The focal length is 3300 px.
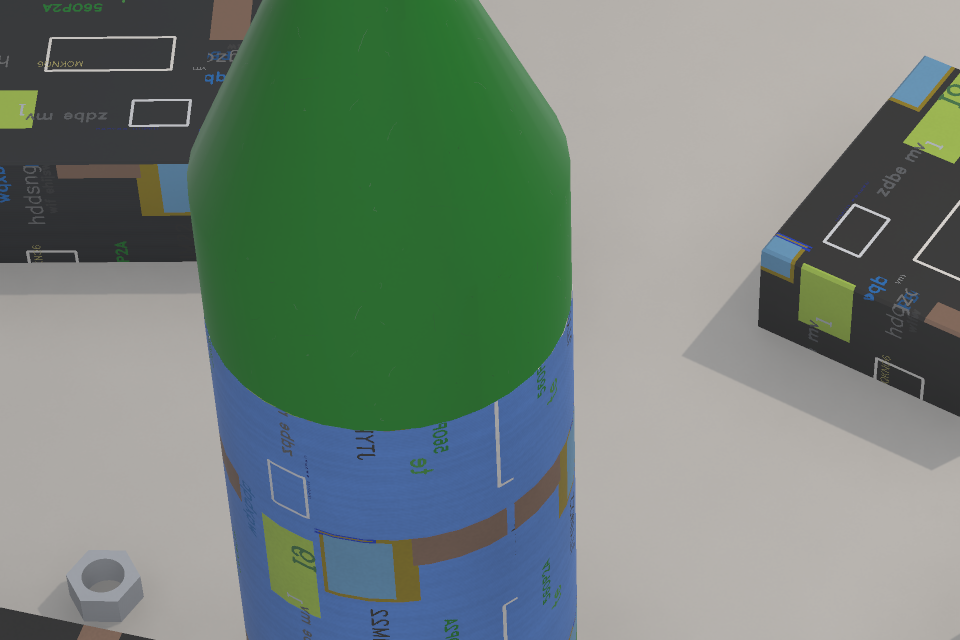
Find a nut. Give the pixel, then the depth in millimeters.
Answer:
(100,571), 820 millimeters

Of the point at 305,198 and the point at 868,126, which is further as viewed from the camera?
the point at 868,126

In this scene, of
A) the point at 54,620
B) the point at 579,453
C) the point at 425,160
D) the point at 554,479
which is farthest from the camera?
the point at 579,453

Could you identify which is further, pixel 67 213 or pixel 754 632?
pixel 67 213

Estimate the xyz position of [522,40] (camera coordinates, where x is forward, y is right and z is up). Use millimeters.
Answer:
(955, 12, 81)

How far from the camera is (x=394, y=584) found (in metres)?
0.689

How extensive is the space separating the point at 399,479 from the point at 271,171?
7.6cm

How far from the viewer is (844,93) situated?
935 mm

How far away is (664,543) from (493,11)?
8.09 inches

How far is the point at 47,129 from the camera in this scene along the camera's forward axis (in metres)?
0.879

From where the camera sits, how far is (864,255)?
33.45 inches

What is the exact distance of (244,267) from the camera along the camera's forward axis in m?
0.635

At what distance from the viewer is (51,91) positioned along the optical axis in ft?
2.917

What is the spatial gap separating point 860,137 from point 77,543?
0.233m

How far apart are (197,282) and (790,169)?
16.7 cm

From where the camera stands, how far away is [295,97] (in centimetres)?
61.5

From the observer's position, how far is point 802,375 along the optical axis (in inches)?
33.96

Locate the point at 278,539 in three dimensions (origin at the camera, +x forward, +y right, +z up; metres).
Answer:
(0.693, -0.042, -0.046)
